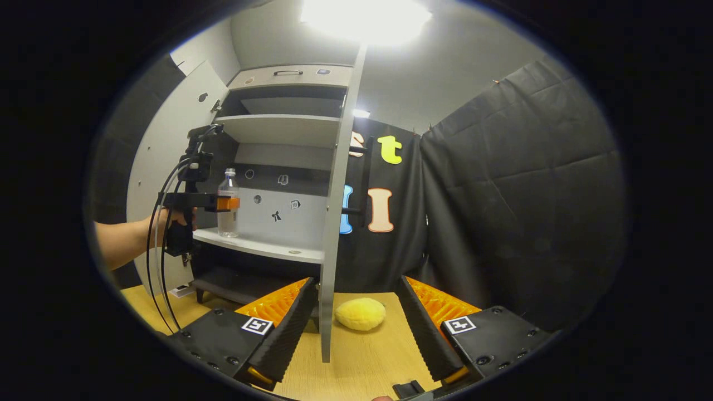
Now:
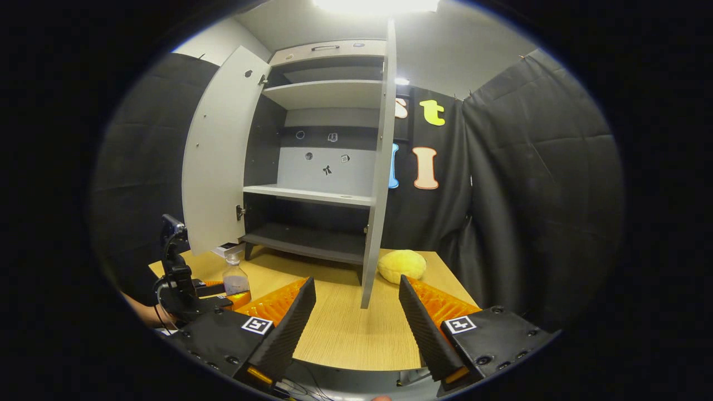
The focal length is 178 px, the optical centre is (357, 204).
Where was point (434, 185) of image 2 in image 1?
[389, 227]
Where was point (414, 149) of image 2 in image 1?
[369, 191]
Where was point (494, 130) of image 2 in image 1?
[454, 168]
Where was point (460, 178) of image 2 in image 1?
[415, 219]
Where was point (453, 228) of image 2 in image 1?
[410, 268]
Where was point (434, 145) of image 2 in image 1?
[390, 185]
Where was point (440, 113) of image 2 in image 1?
[397, 151]
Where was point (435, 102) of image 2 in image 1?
[394, 138]
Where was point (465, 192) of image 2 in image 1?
[420, 233]
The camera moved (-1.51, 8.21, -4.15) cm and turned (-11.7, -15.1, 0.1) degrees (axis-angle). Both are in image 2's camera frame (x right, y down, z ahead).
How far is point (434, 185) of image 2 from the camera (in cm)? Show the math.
Match in image 1: (389, 227)
Lens distortion: small
With the camera's turn undone = (389, 227) rotated by (11.7, 15.1, -0.1) degrees = (441, 191)
Disparity in x = 441 - 434 = 7 px, too small to triangulate
Depth ~ 104.7 cm
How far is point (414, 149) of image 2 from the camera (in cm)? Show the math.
Match in image 1: (369, 191)
Lens distortion: too large to triangulate
Depth ~ 102.2 cm
